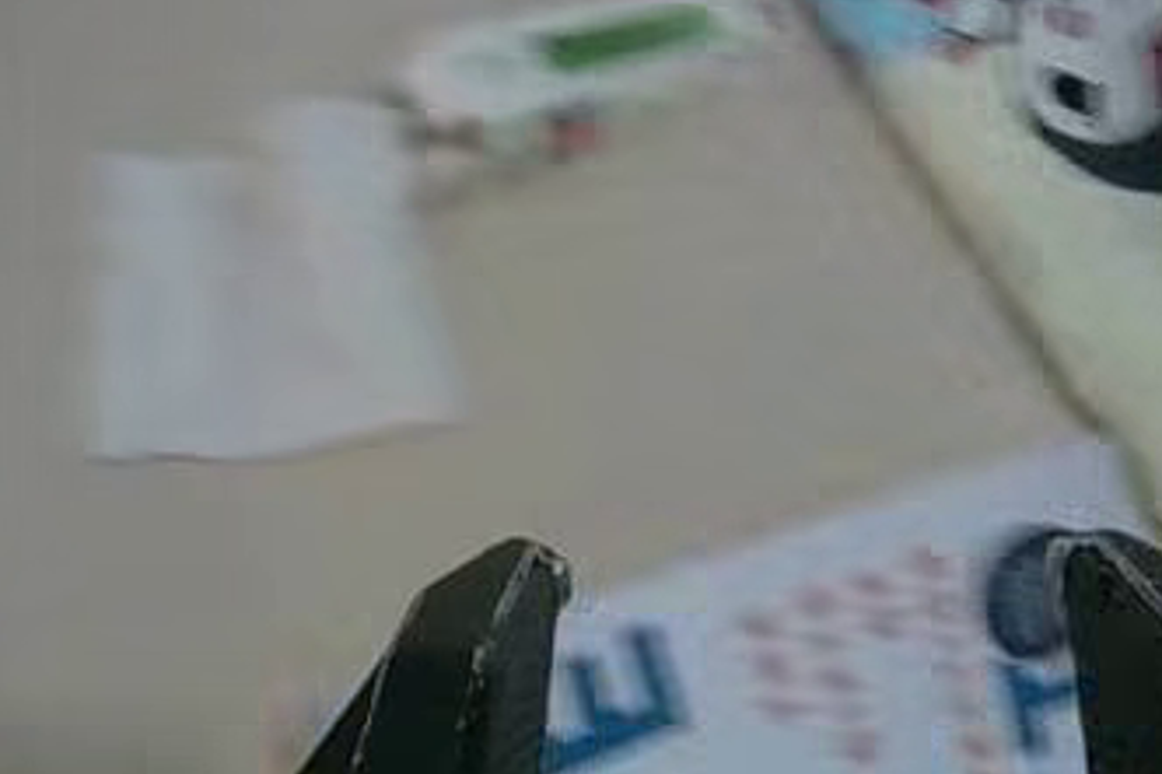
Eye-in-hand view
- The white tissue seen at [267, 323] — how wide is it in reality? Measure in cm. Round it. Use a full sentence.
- Measured across, the white tissue seen at [267, 323] comes to 9 centimeters.
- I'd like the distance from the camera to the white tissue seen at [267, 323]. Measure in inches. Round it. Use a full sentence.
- From the lens, the white tissue seen at [267, 323] is about 15 inches away.
